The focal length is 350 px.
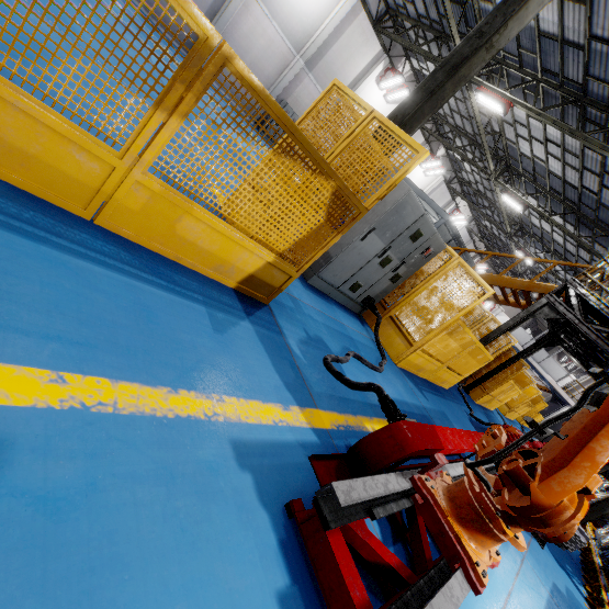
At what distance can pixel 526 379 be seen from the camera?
52.5 ft

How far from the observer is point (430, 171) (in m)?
29.0

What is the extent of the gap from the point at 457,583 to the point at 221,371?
2107mm

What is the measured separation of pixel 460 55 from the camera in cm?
625

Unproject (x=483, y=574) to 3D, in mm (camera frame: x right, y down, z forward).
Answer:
(1227, 1863, 2383)

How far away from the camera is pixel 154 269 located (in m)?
2.75

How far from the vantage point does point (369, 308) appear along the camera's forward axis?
7.20m

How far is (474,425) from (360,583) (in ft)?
30.0

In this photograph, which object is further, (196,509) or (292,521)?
(292,521)

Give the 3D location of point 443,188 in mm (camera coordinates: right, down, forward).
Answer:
(12159, -10108, 31795)

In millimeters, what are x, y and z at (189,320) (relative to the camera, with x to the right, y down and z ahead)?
(-881, 132, 2637)

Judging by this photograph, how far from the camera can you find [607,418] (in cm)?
226

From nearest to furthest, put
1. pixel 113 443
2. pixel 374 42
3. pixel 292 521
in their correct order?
pixel 113 443, pixel 292 521, pixel 374 42

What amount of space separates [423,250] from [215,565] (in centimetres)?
631

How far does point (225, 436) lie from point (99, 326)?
0.97 m

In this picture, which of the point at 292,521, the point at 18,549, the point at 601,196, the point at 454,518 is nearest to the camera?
the point at 18,549

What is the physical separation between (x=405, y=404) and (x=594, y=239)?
19.8 metres

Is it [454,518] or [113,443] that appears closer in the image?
[113,443]

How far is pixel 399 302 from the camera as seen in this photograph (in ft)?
24.5

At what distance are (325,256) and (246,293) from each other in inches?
102

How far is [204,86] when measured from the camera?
7.33 feet

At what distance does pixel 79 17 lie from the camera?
6.38 metres

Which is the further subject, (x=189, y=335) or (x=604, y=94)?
(x=604, y=94)
